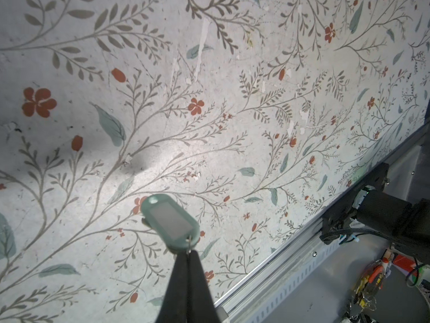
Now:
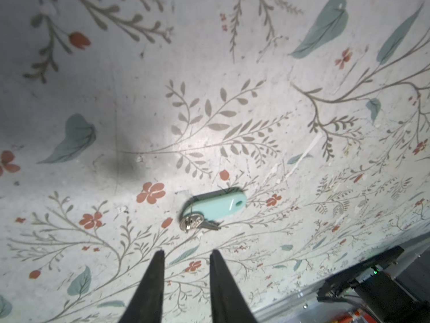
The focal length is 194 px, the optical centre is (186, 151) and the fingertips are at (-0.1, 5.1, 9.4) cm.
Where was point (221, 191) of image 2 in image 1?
[125, 96]
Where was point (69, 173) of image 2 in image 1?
out of view
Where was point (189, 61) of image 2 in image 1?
out of view
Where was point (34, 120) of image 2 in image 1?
out of view
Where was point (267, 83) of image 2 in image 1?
out of view
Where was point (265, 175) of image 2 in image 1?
[168, 73]
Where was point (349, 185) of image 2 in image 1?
[276, 84]
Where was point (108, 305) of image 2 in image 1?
[54, 272]
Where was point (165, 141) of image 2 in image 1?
[25, 33]
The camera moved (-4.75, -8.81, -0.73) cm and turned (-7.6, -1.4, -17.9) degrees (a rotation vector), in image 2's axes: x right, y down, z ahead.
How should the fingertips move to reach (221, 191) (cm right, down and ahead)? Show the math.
Same point in image 1: (125, 96)
Lens distortion: small
Corrected for the turn = (125, 96) rotated by (7.6, 1.4, 17.9) degrees = (152, 51)
Parallax in y = 51 − 191 = -140 px
Pixels from centre = 51 − 151 = -100 px
Depth = (focal length × move down − pixels from centre × move ahead) ÷ parallax = (194 × (-8.81) − (-100) × (-0.73)) ÷ (-140) = (-1709.14 − 73) ÷ (-140) = -1782.14 ÷ (-140) = 12.7 cm
Right of the camera ≈ 2.3 cm
Down from the camera ≈ 2.4 cm
Offset = (right, down, depth) − fingertips = (2.3, 2.4, 12.7) − (-0.1, 5.1, 9.4) = (2.4, -2.7, 3.3) cm
Between the fingers? no
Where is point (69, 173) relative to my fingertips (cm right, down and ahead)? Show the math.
Same point in image 1: out of view, so can't triangulate
Depth by eye ≈ 9.2 cm
Right of the camera = (x − centre x) × depth ÷ focal length = (69 − 186) × 9.2 ÷ 194 = -5.5 cm
Down from the camera = (y − centre y) × depth ÷ focal length = (173 − 151) × 9.2 ÷ 194 = 1.0 cm
Offset = (right, down, depth) − fingertips = (-5.5, 1.0, 9.2) − (-0.1, 5.1, 9.4) = (-5.4, -4.1, -0.2) cm
Between the fingers? no
